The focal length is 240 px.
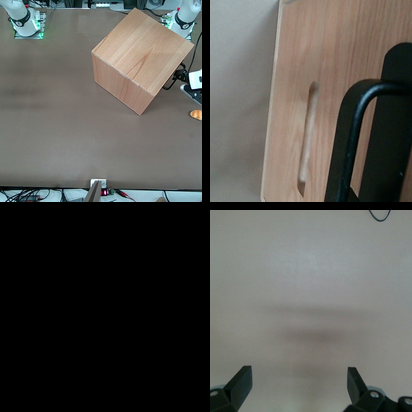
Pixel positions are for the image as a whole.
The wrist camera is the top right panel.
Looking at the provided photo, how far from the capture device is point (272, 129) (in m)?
0.354

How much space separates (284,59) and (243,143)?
15.2 centimetres

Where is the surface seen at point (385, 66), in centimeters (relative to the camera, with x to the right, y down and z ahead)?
(4.4, -2.1, 14.6)

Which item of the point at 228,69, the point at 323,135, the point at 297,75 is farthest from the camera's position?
the point at 228,69

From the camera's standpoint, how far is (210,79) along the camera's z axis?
32.8 cm

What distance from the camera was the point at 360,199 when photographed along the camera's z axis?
0.527ft

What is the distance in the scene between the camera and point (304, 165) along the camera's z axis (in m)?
0.249

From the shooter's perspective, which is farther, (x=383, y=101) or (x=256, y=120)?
(x=256, y=120)

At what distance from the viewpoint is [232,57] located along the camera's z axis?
1.098ft

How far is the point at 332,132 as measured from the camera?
0.199 meters

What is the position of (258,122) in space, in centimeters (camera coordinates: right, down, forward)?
(-8.5, 3.4, 37.2)

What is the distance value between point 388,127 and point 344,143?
35 millimetres

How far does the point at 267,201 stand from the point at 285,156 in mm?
111

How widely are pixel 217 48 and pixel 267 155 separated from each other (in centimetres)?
18.1

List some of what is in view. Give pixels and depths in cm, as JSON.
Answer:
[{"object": "top drawer", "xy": [349, 77], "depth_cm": 18.2}]

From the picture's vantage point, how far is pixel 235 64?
338mm

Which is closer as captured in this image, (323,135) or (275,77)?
(323,135)

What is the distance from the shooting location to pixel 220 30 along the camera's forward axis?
1.049ft
